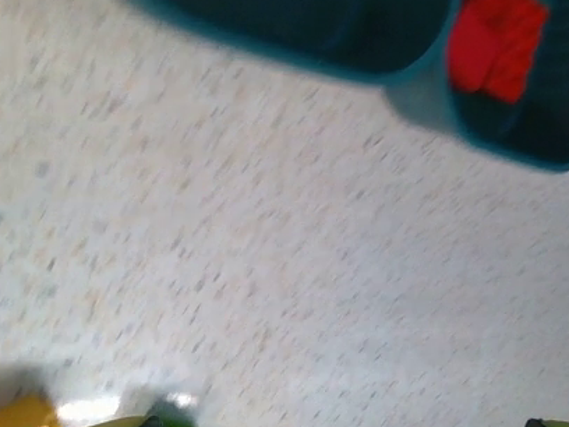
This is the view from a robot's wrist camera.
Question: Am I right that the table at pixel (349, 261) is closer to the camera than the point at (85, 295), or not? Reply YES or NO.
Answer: NO

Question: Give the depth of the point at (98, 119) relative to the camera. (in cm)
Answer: The camera is 24.7 centimetres from the point at (98, 119).

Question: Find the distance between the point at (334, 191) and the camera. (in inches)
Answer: Looks like 12.5 inches.

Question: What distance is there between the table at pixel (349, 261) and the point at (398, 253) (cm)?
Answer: Straight line: 4.0 centimetres.

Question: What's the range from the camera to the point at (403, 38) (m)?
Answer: Its depth is about 0.259 metres.

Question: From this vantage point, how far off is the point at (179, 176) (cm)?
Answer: 27.0 centimetres or so.

